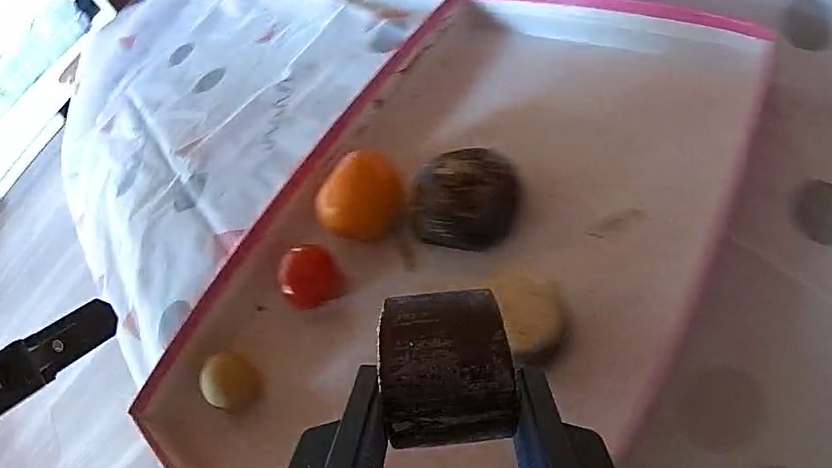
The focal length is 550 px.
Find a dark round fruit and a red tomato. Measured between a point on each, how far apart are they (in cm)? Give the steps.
Dark round fruit: at (468, 190), depth: about 22.0 cm
Red tomato: at (309, 279), depth: about 23.1 cm
Offset across the image: about 7.7 cm
Depth offset = 23.1 - 22.0 = 1.1 cm
Distance = sqrt(offset across the image^2 + depth offset^2) = sqrt(7.7^2 + 1.1^2) = 7.8 cm
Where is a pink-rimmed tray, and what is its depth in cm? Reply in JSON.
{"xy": [621, 110], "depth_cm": 24.7}
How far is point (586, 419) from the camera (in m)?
0.179
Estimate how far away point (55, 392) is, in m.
1.063
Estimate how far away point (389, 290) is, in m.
0.238
